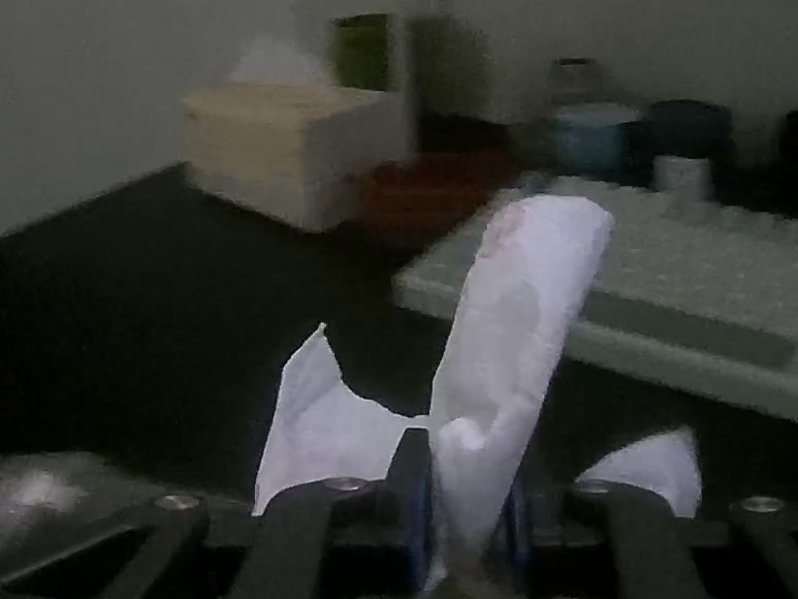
Prompt: Tell me the width of the tissue box located at (284, 151) in the real world. Use mm. Return JSON.
Response: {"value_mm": 96}

Prompt: What depth would a depth sensor at the camera report for the white tissue located at (651, 463) (mm)? Return JSON.
Response: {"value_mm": 126}

